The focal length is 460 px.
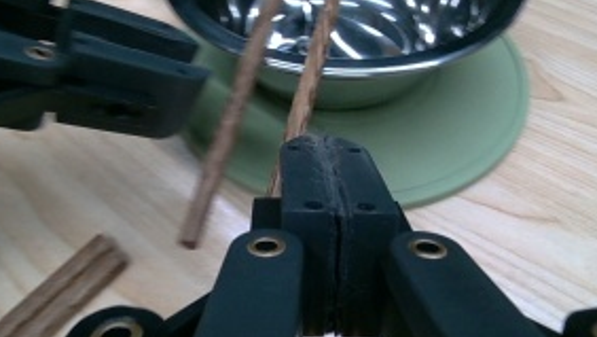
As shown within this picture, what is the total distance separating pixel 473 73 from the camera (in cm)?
20.4

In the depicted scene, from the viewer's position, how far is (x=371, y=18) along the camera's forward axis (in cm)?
21.0

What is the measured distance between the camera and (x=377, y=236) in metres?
0.07

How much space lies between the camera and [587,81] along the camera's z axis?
0.21 metres

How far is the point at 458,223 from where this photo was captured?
0.16m

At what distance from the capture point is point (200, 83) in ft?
0.43

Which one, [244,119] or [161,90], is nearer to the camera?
[161,90]

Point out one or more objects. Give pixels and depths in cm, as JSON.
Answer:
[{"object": "round green mat", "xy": [471, 119], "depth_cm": 18.8}]

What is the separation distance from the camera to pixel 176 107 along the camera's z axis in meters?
0.13

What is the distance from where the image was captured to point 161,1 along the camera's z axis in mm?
248

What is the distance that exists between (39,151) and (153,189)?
2.15 inches

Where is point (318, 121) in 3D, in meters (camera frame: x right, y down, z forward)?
(0.008, -0.019, 0.187)

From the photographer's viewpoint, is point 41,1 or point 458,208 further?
point 458,208

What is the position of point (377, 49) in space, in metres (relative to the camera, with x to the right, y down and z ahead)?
(0.034, -0.051, 0.197)

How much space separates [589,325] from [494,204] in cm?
12.2

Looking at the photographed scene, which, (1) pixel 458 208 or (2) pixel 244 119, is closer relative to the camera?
(1) pixel 458 208

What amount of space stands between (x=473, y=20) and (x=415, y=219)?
0.267 feet

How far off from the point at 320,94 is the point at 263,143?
31mm
